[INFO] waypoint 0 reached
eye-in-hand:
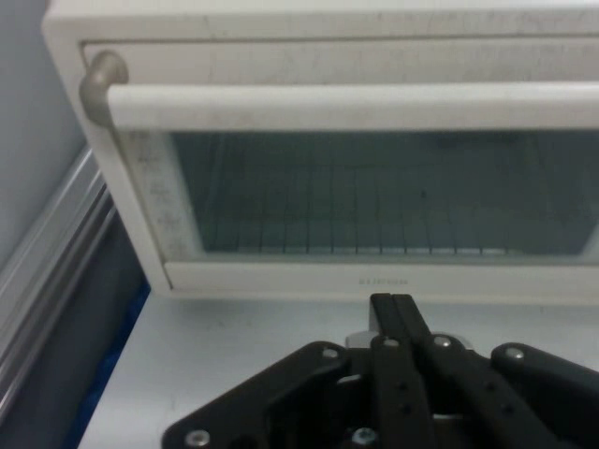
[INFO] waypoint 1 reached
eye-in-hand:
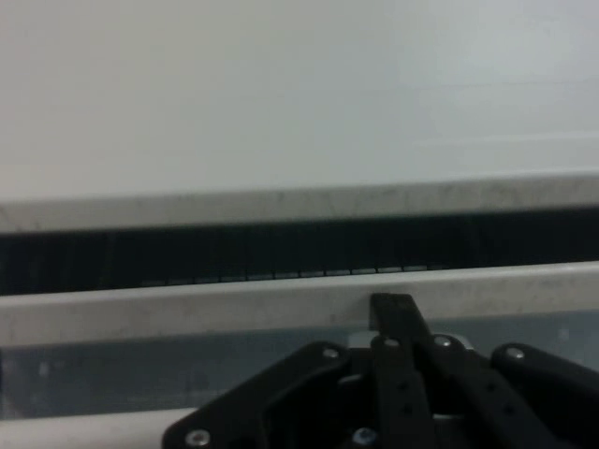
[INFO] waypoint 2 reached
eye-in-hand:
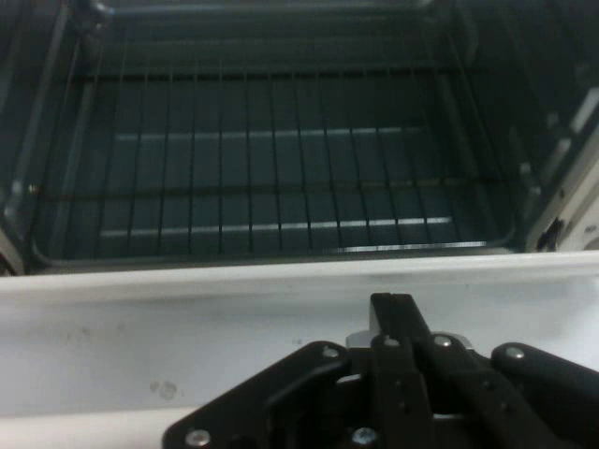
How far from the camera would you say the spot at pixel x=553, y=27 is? ~0.39 m.
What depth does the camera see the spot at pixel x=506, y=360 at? ~0.13 m.
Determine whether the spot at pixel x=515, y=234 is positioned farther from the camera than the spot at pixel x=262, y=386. Yep.
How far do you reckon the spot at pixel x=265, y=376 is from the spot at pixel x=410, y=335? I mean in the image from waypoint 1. ~0.04 m.
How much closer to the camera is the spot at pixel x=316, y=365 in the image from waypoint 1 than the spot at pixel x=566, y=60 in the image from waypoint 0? 0.21 m.
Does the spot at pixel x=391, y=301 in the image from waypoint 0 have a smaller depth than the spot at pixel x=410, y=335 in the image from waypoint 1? Nope.
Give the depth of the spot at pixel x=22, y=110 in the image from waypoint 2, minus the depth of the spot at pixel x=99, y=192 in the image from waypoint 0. -0.34 m.
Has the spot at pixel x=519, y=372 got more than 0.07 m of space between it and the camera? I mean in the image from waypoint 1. Yep.
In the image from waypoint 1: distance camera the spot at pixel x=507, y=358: ~0.13 m.
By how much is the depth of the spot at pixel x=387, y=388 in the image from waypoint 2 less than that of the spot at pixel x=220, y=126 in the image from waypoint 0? 0.21 m.
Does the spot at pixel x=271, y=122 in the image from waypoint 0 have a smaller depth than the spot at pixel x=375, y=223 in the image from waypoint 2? Yep.
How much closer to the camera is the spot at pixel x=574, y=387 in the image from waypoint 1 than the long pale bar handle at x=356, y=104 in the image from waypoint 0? 0.19 m.
